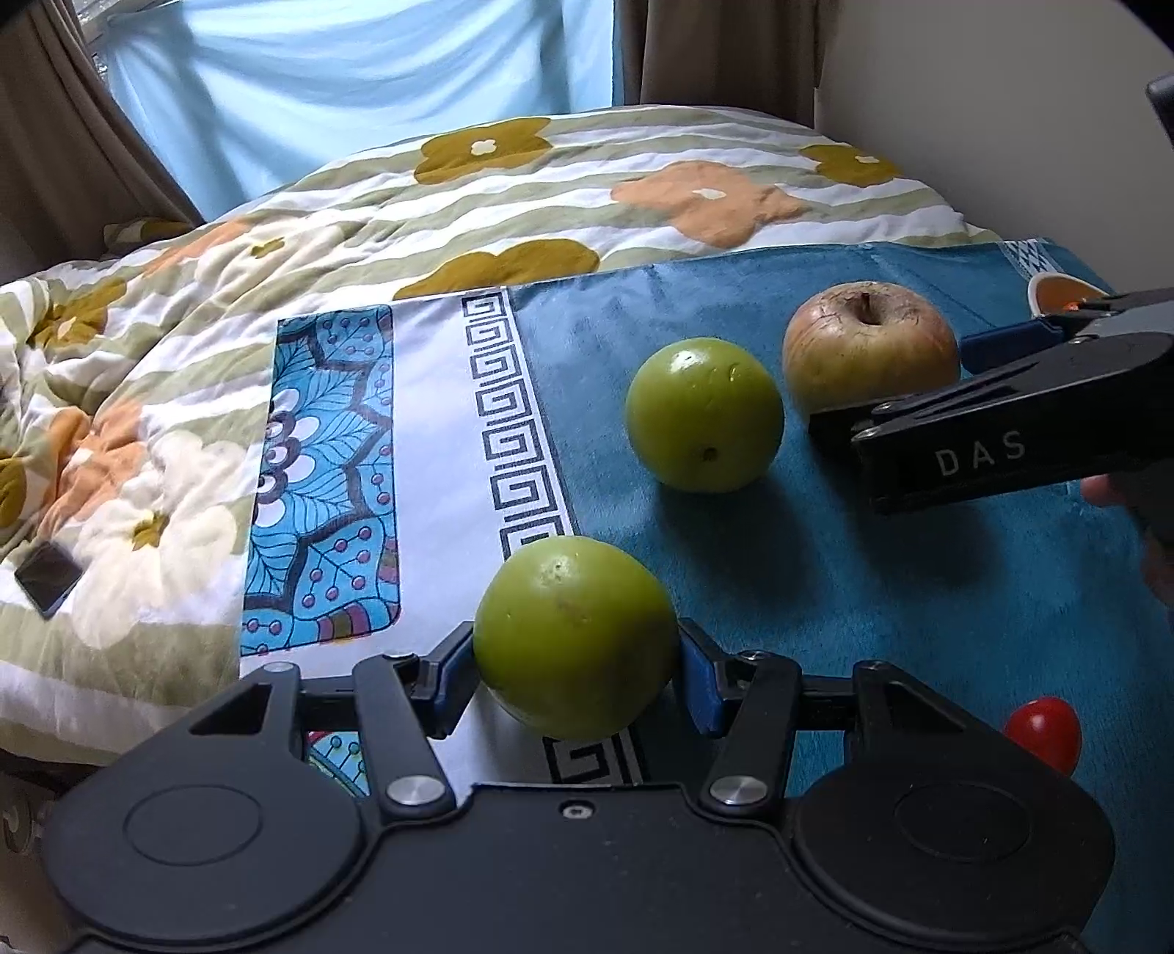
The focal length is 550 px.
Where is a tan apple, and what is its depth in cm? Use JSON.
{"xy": [858, 343], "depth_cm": 16.7}
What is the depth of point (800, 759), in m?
0.141
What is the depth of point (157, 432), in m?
0.551
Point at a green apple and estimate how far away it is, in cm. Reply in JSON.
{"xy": [703, 412], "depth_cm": 16.8}
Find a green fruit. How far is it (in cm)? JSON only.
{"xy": [577, 637], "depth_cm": 11.5}
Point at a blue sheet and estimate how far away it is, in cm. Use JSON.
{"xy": [1009, 601], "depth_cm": 16.2}
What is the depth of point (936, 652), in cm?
15.6
